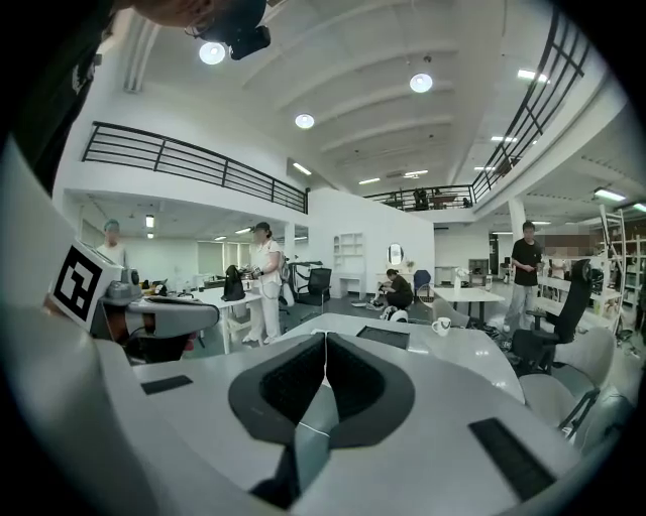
white cup position in the image ... (442,328)
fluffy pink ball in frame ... no
